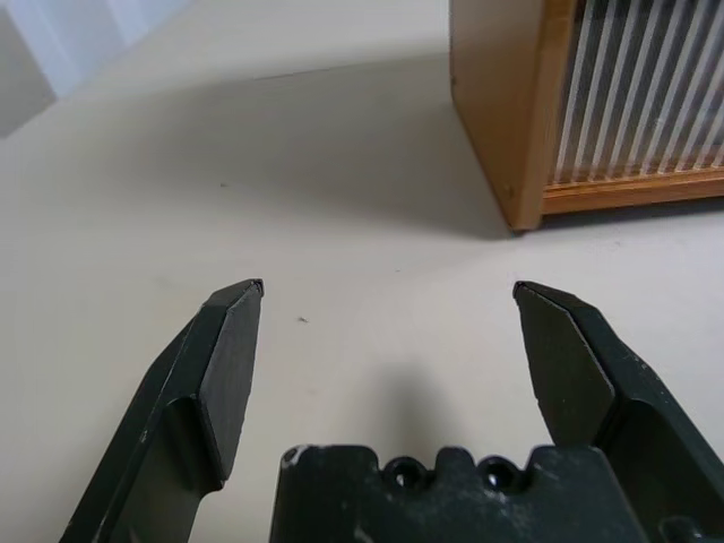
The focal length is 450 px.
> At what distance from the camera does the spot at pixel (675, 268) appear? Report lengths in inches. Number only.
6.6
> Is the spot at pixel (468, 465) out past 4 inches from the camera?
No
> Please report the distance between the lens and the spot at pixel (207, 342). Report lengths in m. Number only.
0.076
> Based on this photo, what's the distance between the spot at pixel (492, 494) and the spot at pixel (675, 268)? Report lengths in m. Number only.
0.154
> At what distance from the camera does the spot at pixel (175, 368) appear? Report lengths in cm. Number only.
7.1
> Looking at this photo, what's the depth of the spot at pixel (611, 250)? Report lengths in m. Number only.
0.180
